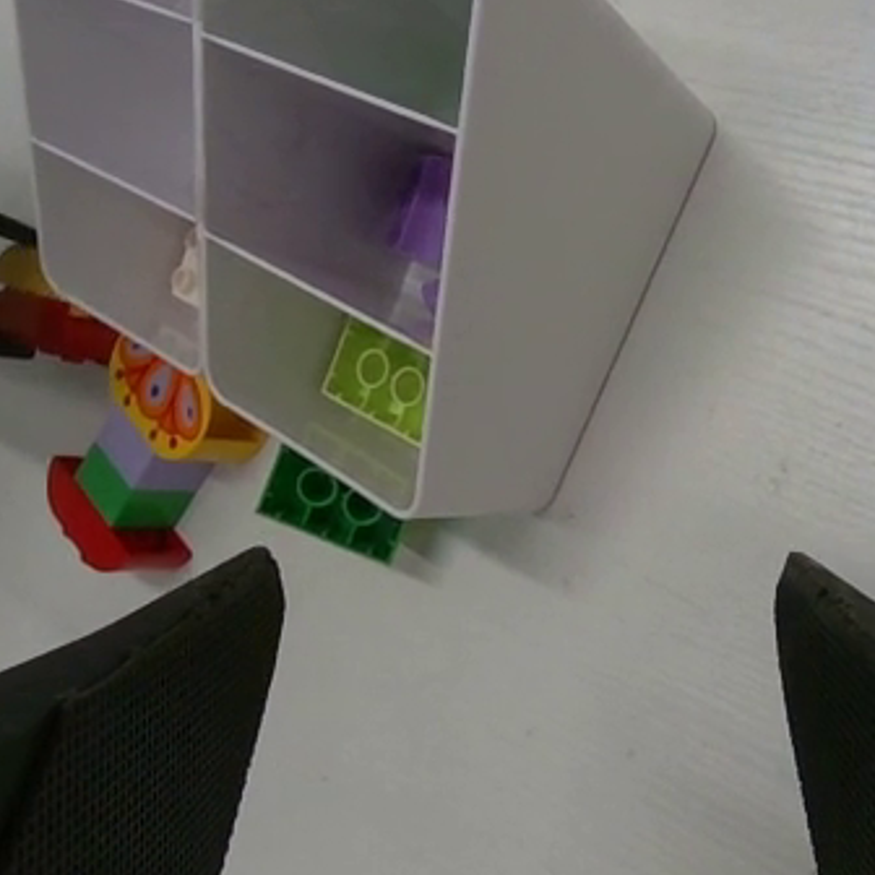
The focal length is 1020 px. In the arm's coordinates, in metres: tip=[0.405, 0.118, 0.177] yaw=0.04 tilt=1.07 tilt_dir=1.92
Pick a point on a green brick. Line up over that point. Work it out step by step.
Green brick: at (131, 511)
Spot straight below the gripper: (827, 571)
Error right in the image ≈ -0.268 m
Error up in the image ≈ 0.021 m
Image right, in the arm's axes = (cos(yaw), sin(yaw)) = (cos(0.04), sin(0.04)) = (0.999, 0.040)
Image up, in the arm's axes = (-sin(yaw), cos(yaw)) = (-0.040, 0.999)
Move = error right * image right + error up * image up = -0.268 * (0.999, 0.040) + 0.021 * (-0.040, 0.999) = (-0.269, 0.010) m
New position = tip + move = (0.405, 0.118) + (-0.269, 0.010) = (0.136, 0.128) m
Length of the move = sqrt((-0.269)^2 + 0.010^2) = 0.269 m
Lined up already (within 0.02 m)? 0.269 >= 0.02, so no
